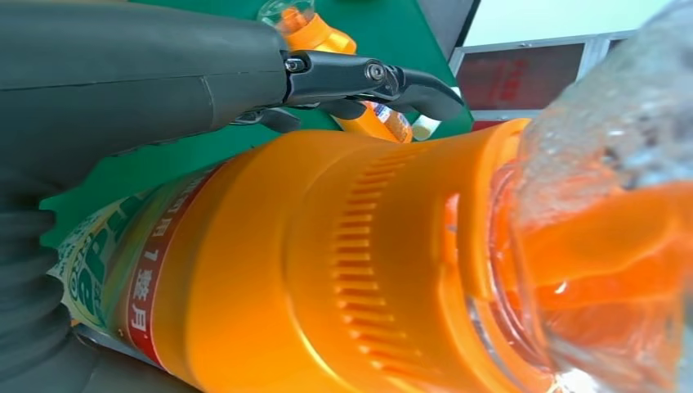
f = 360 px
How far into the scene is the surface at column 189, row 162, counting from the camera? A rough figure will do. Say it as you would aloud.
Answer: Four hundred six millimetres
Can you tell how far the surface at column 216, row 151 is from the camera? A rough figure will do. Say it as you would aloud.
Answer: Four hundred thirty-two millimetres
For the log: distance between the surface at column 216, row 151 and the surface at column 189, row 162? A rough figure will do. Say it as you would aloud.
Answer: Thirty-eight millimetres
